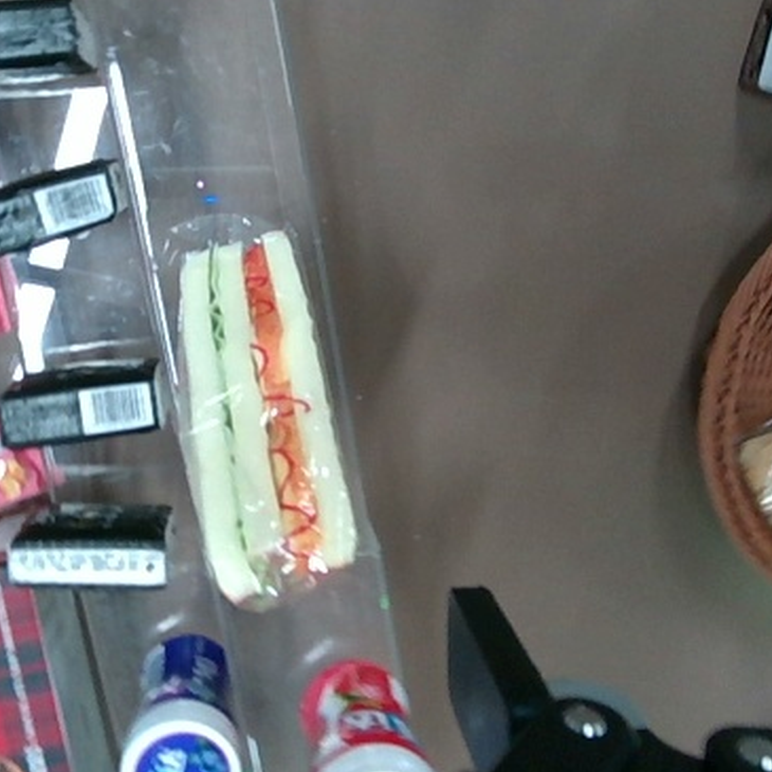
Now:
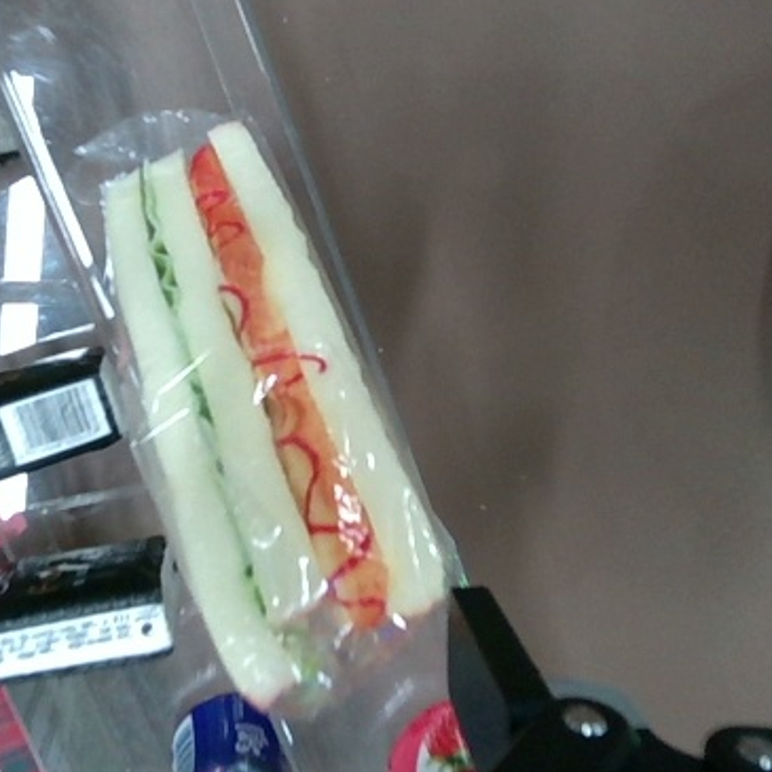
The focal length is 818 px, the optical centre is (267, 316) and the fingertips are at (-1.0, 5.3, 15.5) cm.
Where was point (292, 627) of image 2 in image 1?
[260, 560]
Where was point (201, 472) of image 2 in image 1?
[221, 460]
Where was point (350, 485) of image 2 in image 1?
[309, 484]
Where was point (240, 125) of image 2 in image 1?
[283, 235]
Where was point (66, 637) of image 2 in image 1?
[92, 561]
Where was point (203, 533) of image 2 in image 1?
[215, 496]
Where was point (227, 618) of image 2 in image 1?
[223, 548]
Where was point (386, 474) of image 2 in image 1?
[332, 482]
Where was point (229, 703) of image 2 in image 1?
[193, 641]
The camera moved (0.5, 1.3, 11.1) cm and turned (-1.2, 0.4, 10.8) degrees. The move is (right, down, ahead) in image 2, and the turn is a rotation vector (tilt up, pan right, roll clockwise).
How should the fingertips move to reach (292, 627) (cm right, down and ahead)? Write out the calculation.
Same point in image 1: (260, 560)
Lens distortion: small
Without the rotation = (260, 560) rotated by (1.2, -0.4, -10.8) degrees = (298, 539)
Parallax in y = 539 - 627 = -88 px
Pixels from centre = 539 - 316 = 223 px
Depth = (focal length * move down - pixels from centre * move ahead) / parallax = (818 * 1.3 - 223 * 11.1) / (-88) = (1063.4 - 2475.3) / (-88) = -1411.9 / (-88) = 16.0 cm
Right of the camera = (x - centre x) * depth / focal length = (292 - 267) * 16.0 / 818 = 0.5 cm
Down from the camera = (y - centre y) * depth / focal length = (627 - 316) * 16.0 / 818 = 6.1 cm
From the fingertips = (right, down, depth) - fingertips = (0.5, 6.1, 16.0) - (-1.0, 5.3, 15.5) = (1.5, 0.8, 0.5) cm
Between the fingers? maybe
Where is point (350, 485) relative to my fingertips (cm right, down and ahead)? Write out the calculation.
Same point in image 1: (309, 484)
Lens distortion: small
Without the rotation = (309, 484) rotated by (1.2, -0.4, -10.8) degrees = (332, 456)
Parallax in y = 456 - 485 = -29 px
Pixels from centre = 456 - 316 = 140 px
Depth = (focal length * move down - pixels from centre * move ahead) / parallax = (818 * 1.3 - 140 * 11.1) / (-29) = (1063.4 - 1554) / (-29) = -490.6 / (-29) = 16.9 cm
Right of the camera = (x - centre x) * depth / focal length = (350 - 267) * 16.9 / 818 = 1.7 cm
Down from the camera = (y - centre y) * depth / focal length = (485 - 316) * 16.9 / 818 = 3.5 cm
From the fingertips = (right, down, depth) - fingertips = (1.7, 3.5, 16.9) - (-1.0, 5.3, 15.5) = (2.7, -1.8, 1.4) cm
Between the fingers? no
